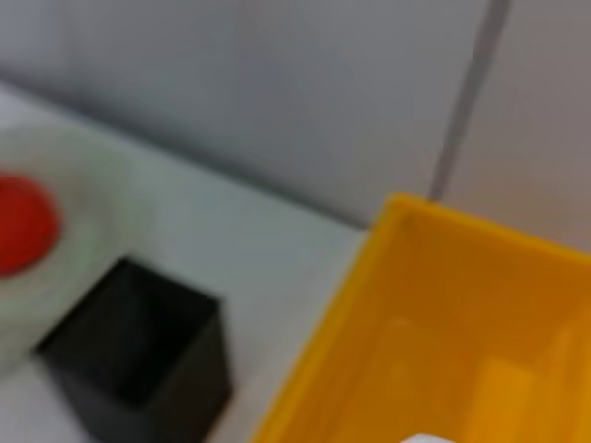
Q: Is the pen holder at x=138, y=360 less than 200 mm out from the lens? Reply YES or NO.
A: NO
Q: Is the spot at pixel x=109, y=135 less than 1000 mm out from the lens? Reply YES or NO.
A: YES
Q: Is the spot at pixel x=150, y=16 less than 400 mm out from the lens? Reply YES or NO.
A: NO
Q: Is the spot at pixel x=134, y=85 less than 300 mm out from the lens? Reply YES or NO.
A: NO
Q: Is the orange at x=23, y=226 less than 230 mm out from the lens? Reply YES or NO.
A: NO
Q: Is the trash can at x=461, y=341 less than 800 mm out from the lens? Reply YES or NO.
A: YES
